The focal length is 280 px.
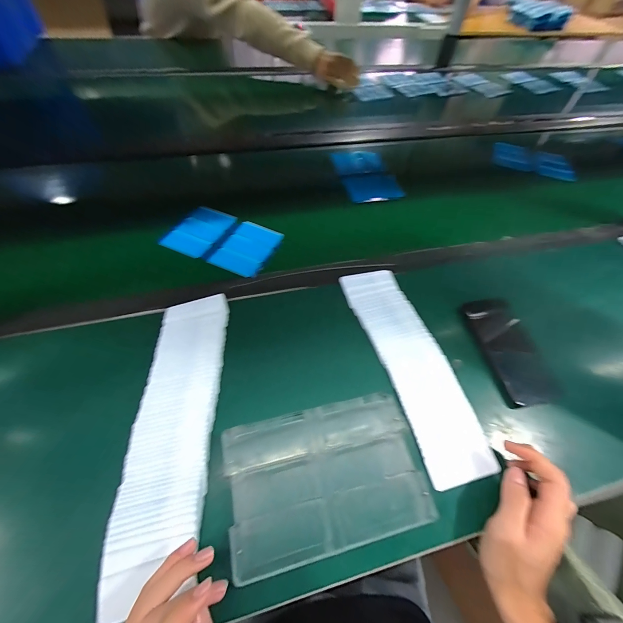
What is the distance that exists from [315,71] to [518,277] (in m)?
0.874

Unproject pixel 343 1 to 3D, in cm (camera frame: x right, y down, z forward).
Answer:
(13.2, -129.3, 118.6)

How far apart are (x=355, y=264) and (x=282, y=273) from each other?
125 millimetres

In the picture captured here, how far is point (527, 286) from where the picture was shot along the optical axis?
0.497 m

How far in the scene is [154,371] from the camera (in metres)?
0.351

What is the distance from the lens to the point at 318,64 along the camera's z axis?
86.9cm

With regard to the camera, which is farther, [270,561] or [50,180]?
[50,180]

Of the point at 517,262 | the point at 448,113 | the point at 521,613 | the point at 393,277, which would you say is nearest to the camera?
the point at 521,613

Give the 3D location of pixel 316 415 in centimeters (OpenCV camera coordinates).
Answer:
(0.5, 12.1, 33.3)

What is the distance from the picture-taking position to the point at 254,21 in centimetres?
86.3

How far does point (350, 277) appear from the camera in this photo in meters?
0.461

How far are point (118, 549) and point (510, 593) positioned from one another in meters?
0.363

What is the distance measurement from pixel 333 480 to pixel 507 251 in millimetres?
491

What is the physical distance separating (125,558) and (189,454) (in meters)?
0.093

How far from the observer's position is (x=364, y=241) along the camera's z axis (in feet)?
2.070

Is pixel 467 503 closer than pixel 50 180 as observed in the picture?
Yes

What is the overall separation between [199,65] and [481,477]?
1637 mm

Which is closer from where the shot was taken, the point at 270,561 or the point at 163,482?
the point at 270,561

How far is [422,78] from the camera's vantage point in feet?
3.203

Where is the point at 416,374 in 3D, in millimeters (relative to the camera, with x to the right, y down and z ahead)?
(137, 82, 370)

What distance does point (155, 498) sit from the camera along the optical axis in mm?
283

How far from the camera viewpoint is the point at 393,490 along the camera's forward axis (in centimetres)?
30.0

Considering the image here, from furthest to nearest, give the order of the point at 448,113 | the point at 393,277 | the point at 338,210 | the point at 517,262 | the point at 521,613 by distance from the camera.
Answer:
the point at 448,113, the point at 338,210, the point at 517,262, the point at 393,277, the point at 521,613
